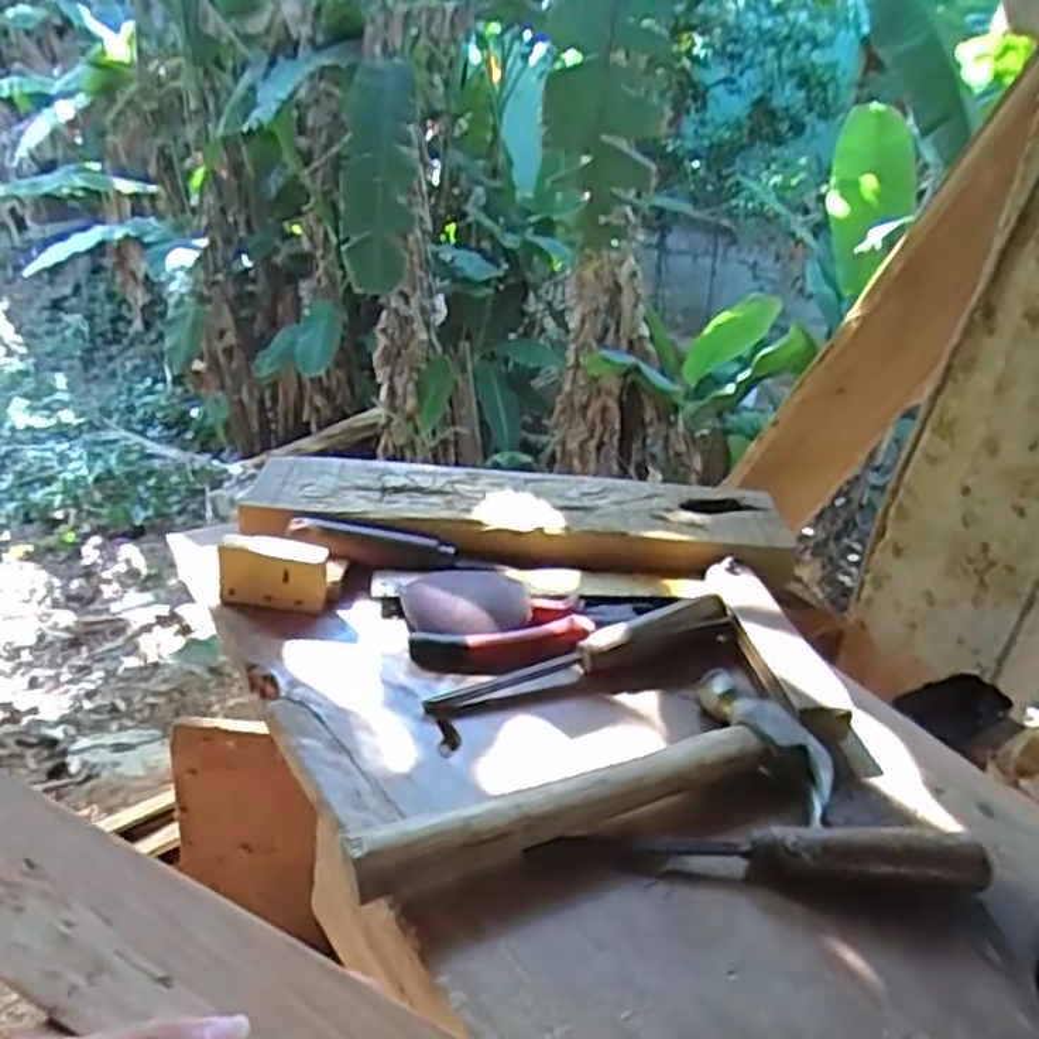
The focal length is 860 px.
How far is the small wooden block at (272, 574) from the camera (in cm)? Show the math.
Opposite edges: (219, 566), (327, 579)
Physical span ≈ 8.0 cm
Span in pixels = √((327 − 219)² + (579 − 566)²) = 109 px
Depth = focal length × physical span ÷ span in pixels = 860 × 8.0 ÷ 109 = 63.1 cm
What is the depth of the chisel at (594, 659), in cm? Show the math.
Opposite edges: (425, 713), (726, 607)
Physical span ≈ 21.8 cm
Span in pixels = √((726 − 425)² + (713 − 607)²) = 319 px
Depth = focal length × physical span ÷ span in pixels = 860 × 21.8 ÷ 319 = 58.8 cm
